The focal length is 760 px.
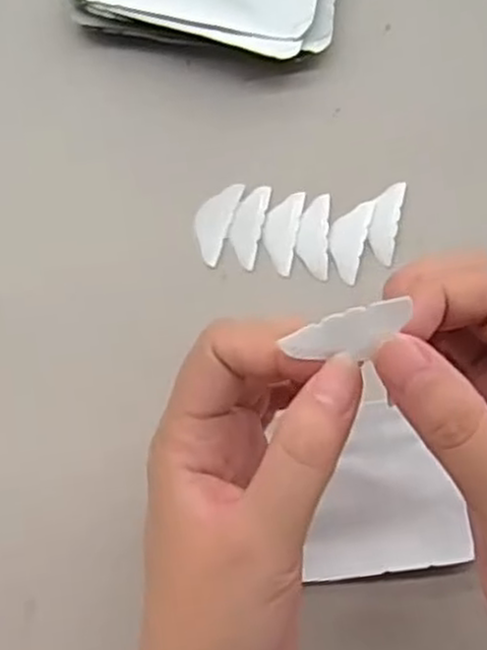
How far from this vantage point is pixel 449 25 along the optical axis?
37.6 centimetres

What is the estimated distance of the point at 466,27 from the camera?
375 millimetres

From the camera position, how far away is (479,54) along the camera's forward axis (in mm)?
375

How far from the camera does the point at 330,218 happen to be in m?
0.357

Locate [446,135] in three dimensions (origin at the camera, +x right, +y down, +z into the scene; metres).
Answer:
(0.099, -0.093, 0.369)

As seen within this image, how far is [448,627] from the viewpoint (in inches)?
12.36

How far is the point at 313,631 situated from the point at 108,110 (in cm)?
25.4

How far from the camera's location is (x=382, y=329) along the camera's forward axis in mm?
218

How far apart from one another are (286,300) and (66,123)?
139mm

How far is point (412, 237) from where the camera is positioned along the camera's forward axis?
35.6 centimetres

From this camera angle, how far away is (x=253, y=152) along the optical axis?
363mm

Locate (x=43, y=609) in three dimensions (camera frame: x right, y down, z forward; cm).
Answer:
(-8.3, 11.7, 32.0)

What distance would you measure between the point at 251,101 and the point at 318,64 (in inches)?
1.50

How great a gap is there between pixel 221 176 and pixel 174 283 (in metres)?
0.056

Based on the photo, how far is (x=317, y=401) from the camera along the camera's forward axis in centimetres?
22.3

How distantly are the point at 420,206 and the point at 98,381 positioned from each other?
170 millimetres

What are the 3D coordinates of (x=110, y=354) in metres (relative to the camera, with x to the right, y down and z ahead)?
(-0.060, 0.013, 0.345)

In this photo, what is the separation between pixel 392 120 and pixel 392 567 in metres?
0.205
